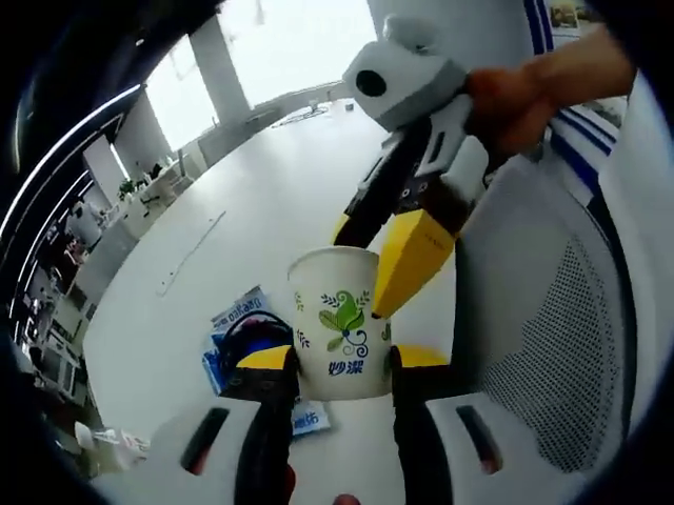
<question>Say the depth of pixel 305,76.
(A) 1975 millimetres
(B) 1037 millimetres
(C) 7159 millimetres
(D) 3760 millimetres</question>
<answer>A</answer>
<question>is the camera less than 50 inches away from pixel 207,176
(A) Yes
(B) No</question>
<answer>A</answer>
